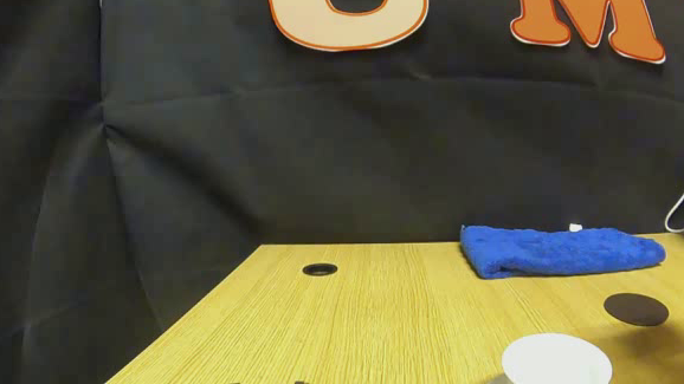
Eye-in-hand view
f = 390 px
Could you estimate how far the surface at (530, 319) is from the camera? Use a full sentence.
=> From the viewpoint of this photo, the surface at (530, 319) is 38.6 cm away.
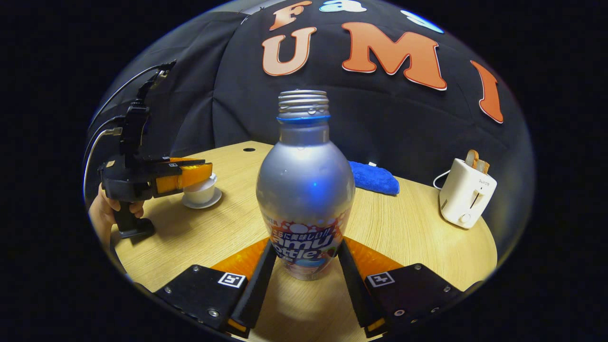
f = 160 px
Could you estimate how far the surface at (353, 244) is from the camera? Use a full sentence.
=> From the viewpoint of this photo, the surface at (353, 244) is 12.4 cm away.
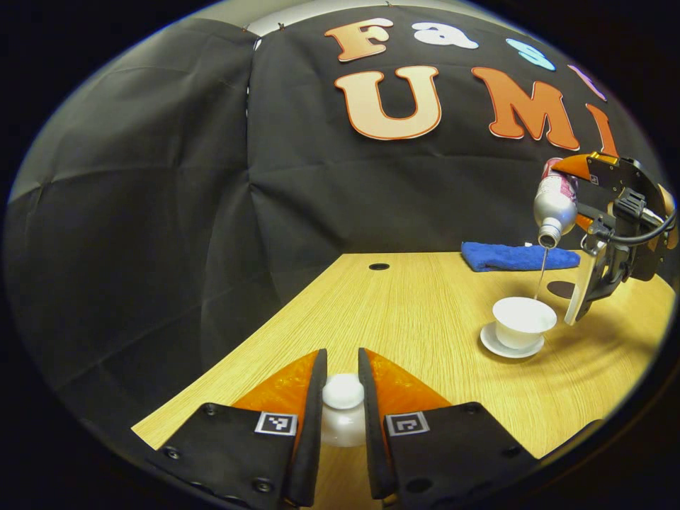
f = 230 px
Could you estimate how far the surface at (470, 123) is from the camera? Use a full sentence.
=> From the viewpoint of this photo, the surface at (470, 123) is 47.1 cm away.
